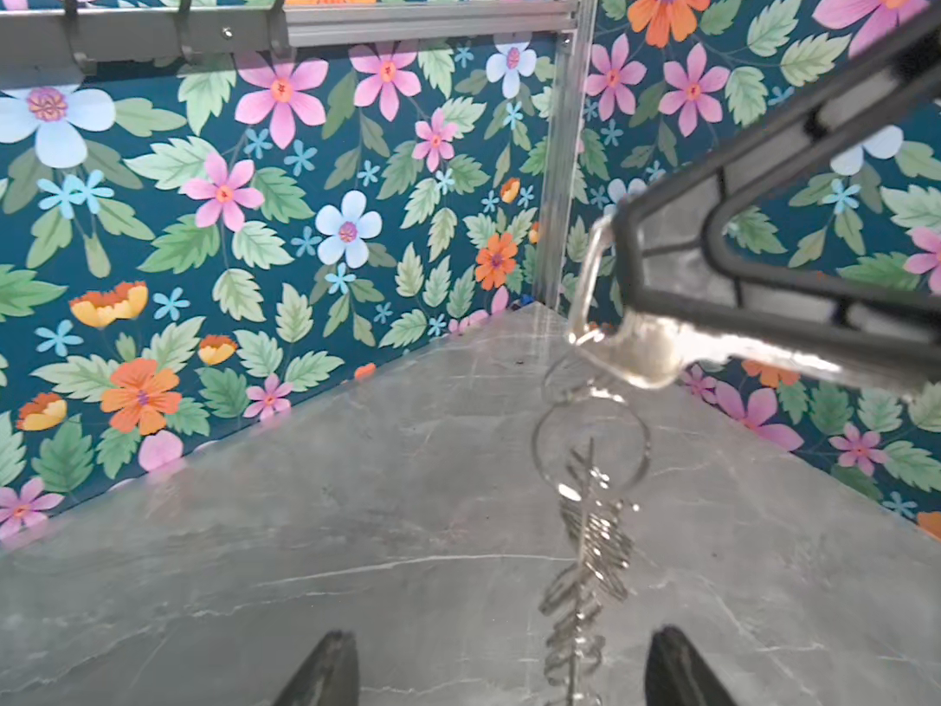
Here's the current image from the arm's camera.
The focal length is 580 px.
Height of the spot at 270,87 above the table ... 33.7 centimeters.
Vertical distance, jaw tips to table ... 37.3 centimeters.
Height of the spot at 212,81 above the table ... 34.7 centimeters.
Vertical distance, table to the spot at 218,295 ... 15.0 centimeters.
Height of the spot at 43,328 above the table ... 16.9 centimeters.
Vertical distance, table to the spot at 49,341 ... 15.6 centimeters.
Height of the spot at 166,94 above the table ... 34.0 centimeters.
